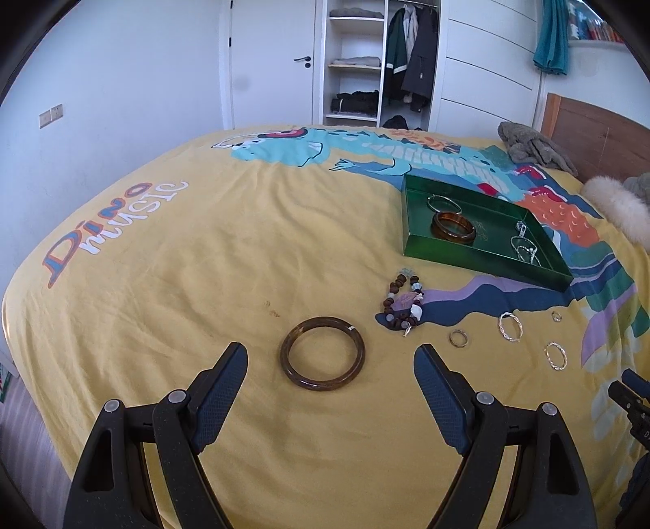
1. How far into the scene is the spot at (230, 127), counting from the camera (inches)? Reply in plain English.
Its depth is about 80.9 inches.
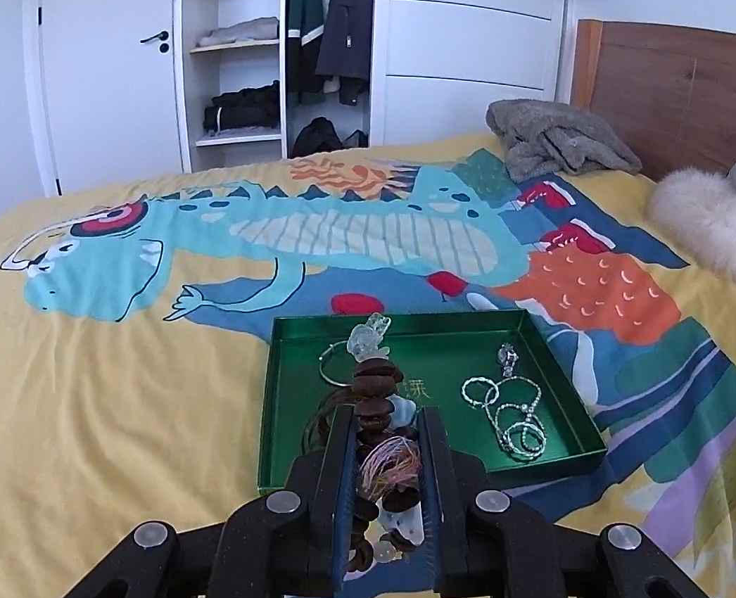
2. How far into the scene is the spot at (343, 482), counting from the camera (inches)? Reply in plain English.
Its depth is about 3.4 inches.
